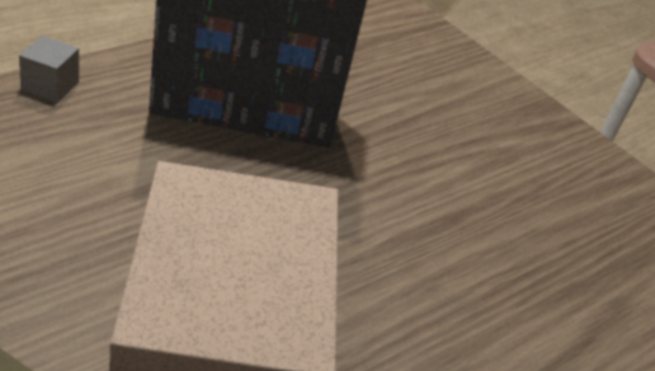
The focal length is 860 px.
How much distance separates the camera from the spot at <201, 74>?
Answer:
The spot at <201, 74> sits about 77.5 centimeters away.
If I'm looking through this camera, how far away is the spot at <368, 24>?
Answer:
Close to 100.9 centimeters.
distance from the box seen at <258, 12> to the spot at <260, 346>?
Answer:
Close to 29.9 centimeters.
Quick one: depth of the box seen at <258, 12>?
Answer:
Looks like 73.1 centimeters.
